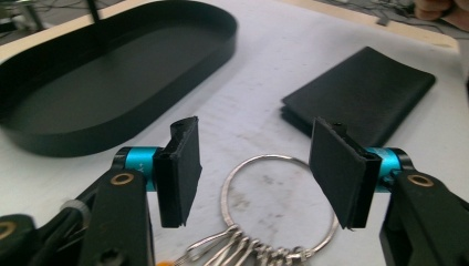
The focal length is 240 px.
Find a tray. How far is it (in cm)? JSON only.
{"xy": [93, 83], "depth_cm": 26.4}
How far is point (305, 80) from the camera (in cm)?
29.5
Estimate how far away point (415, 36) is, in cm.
44.6
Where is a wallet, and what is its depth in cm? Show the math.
Pixel: (364, 95)
Opposite edges: (326, 70), (395, 128)
Span in the image = √((395 − 326)² + (128 − 70)²) = 90 px
True span ≈ 9.6 cm
Distance from the camera = focal length × true span / span in the image = 240 × 9.6 / 90 = 25.6 cm
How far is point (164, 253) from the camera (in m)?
0.155
